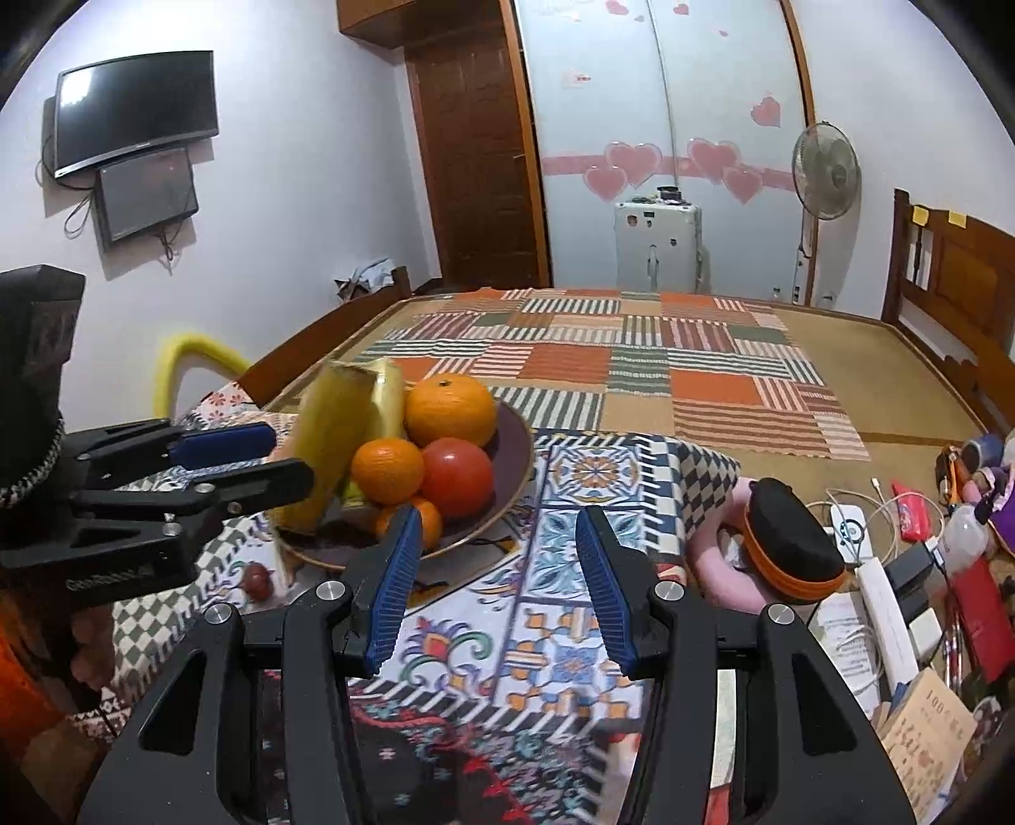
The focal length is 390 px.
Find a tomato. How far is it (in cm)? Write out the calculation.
Pixel: (456, 468)
Opposite edges: (454, 518), (460, 439)
Span in the image = sqrt((460 - 454)**2 + (518 - 439)**2) = 79 px
True span ~ 4.4 cm
Depth = focal length * true span / span in the image = 390 * 4.4 / 79 = 21.7 cm
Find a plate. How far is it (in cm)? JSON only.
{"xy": [343, 537], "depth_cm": 22.3}
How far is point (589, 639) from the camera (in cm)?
16.4
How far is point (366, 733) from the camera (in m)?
0.130
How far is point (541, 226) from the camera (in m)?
1.862
